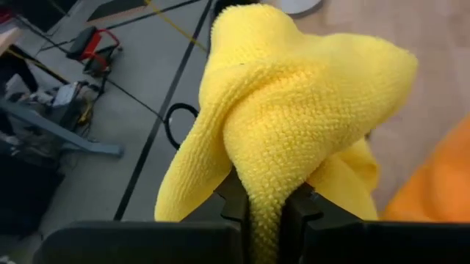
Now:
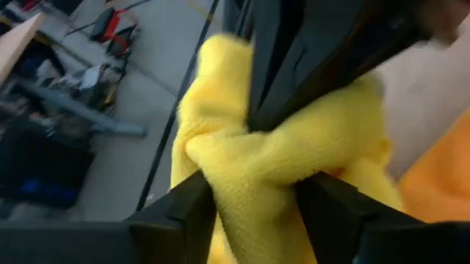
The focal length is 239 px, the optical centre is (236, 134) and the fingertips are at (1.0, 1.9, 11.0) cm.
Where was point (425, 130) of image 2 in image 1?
[408, 158]
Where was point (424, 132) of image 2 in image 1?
[406, 160]
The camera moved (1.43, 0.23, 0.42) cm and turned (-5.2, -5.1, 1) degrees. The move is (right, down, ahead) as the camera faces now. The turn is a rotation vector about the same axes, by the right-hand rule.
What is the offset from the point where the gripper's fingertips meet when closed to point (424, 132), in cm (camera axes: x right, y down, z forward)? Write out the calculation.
In image 1: (406, 160)
Lens distortion: small, but the shift is too small to rely on once the turn is undone
Depth by eye ≈ 19.7 cm
Right of the camera ≈ 15.7 cm
Down from the camera ≈ -0.2 cm
From the fingertips = (right, down, depth) - fingertips = (15.7, -0.2, 19.7) - (1.0, 1.9, 11.0) = (14.7, -2.1, 8.7) cm
Is that point where the fingertips would close? no
